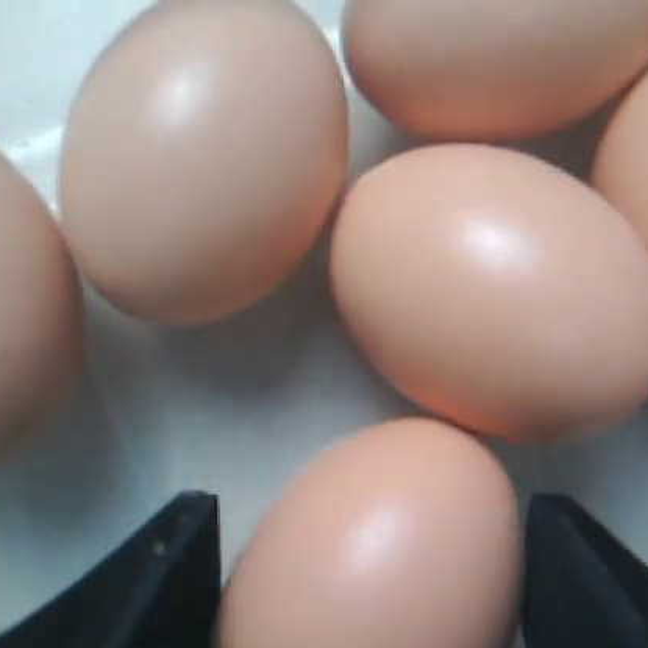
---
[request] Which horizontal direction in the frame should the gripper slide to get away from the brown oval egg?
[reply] right
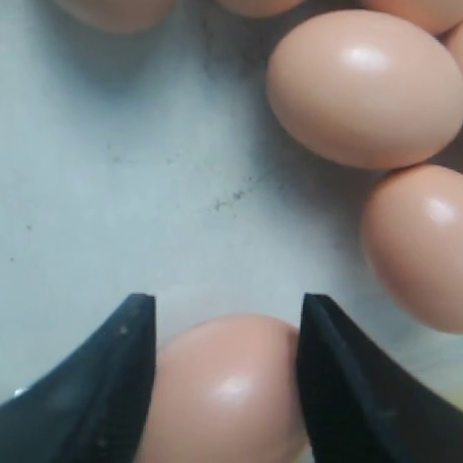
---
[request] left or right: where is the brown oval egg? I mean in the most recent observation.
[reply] right
